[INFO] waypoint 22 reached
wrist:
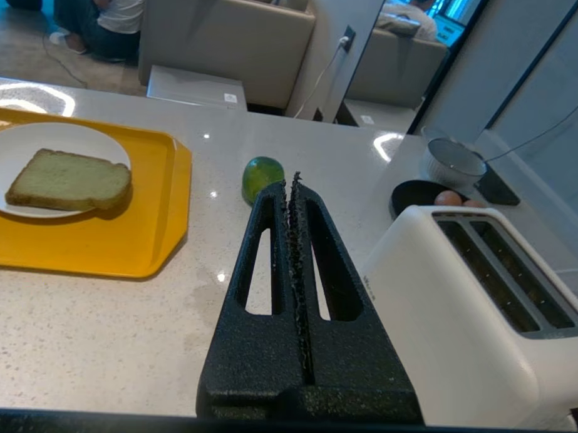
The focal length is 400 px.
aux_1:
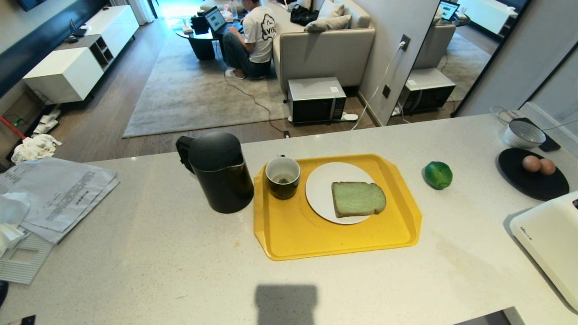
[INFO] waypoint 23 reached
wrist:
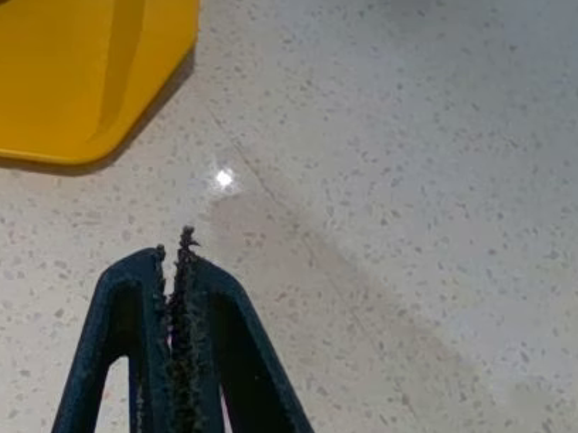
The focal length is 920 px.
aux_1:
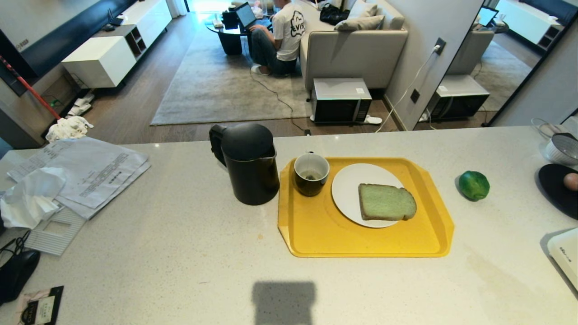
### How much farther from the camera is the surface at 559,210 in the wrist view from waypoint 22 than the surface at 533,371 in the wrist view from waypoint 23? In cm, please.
41.4 centimetres

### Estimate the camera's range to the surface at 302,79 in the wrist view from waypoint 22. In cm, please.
~224.3 centimetres

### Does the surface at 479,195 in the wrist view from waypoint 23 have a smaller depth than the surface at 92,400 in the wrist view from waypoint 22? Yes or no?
no

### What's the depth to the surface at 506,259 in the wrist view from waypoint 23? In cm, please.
~43.9 centimetres

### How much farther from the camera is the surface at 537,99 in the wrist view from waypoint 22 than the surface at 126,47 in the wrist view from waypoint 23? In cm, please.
47.7 centimetres

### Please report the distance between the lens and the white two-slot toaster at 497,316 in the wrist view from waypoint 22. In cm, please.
~35.0 centimetres

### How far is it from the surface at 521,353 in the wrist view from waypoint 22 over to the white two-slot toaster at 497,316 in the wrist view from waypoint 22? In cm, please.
~3.3 centimetres

